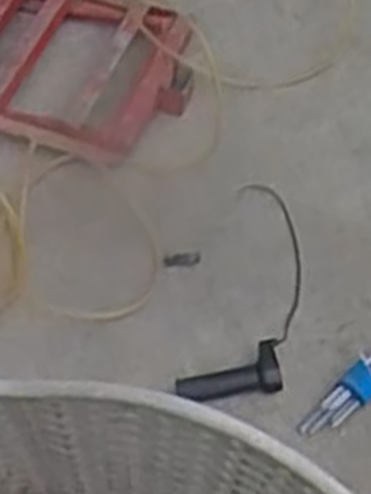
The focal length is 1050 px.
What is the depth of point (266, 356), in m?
1.456
